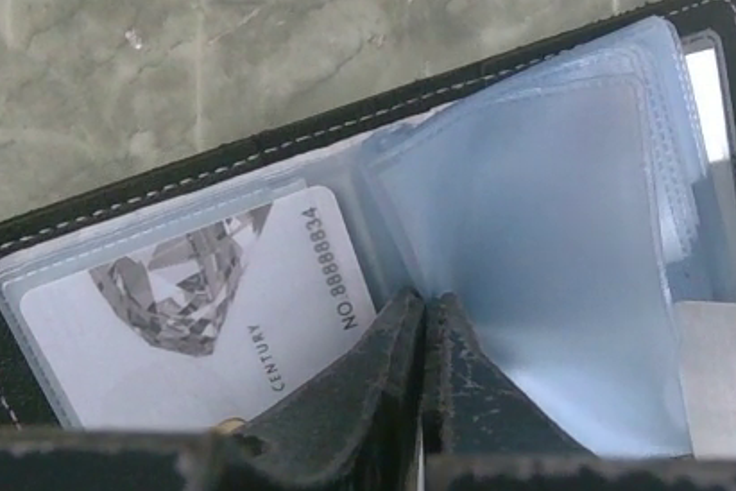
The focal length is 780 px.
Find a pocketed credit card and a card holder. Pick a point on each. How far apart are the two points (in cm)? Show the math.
Pocketed credit card: pixel (185, 318), depth ~ 14.0 cm
Card holder: pixel (312, 149), depth ~ 14.0 cm
Gap in the image plane ~ 3.8 cm
Depth gap = 14.0 - 14.0 = 0.0 cm
Distance = sqrt(gap in the image plane**2 + depth gap**2) = sqrt(3.8**2 + 0.0**2) = 3.8 cm
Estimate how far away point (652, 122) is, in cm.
14.7
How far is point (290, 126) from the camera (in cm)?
13.9
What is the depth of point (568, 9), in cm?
14.9
